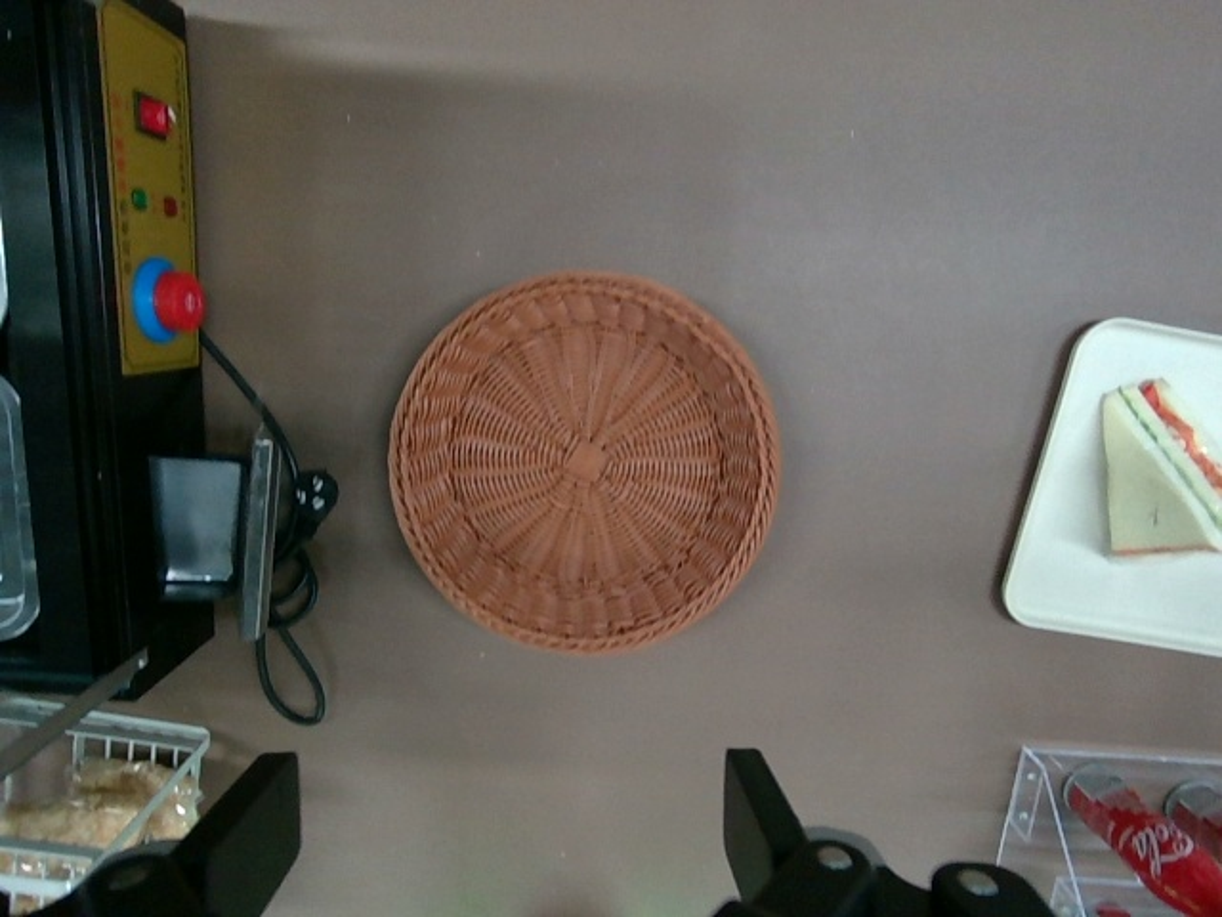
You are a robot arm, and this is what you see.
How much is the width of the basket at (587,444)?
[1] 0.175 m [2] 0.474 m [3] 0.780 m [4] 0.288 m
4
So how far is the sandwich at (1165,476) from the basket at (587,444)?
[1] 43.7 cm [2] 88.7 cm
1
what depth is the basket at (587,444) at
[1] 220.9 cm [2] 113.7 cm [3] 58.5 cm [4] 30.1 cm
3
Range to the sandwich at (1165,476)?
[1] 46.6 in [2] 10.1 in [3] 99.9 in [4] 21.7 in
4
